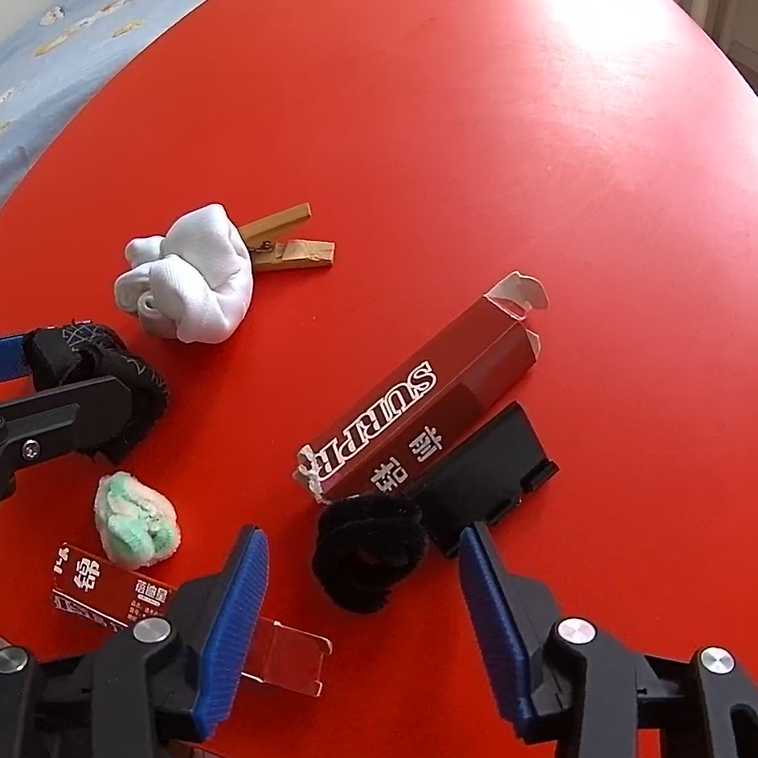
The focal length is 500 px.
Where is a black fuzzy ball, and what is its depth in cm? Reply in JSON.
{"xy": [369, 546], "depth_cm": 11.8}
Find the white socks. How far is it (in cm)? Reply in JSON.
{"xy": [192, 280], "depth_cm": 14.4}
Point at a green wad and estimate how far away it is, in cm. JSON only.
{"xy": [136, 510], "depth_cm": 13.6}
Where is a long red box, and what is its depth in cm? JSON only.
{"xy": [417, 401], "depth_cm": 13.8}
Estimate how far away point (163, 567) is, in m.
0.146
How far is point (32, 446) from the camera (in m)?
0.105
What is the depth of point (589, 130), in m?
0.201
